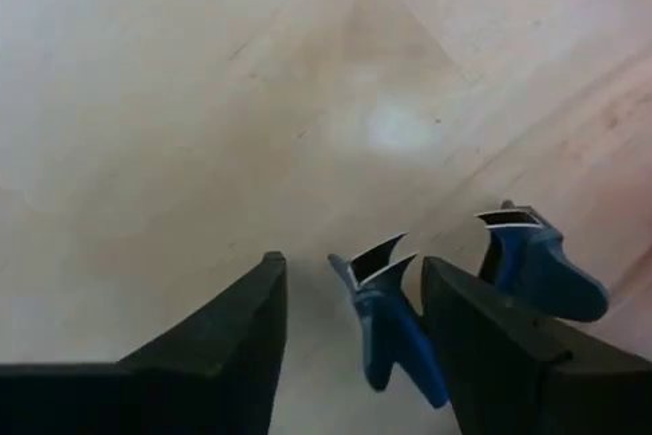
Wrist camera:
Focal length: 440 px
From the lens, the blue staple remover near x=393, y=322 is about 10.9 cm away.
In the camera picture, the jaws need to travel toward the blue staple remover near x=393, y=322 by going down.
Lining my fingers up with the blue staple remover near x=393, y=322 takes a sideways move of 0.9 cm to the right.
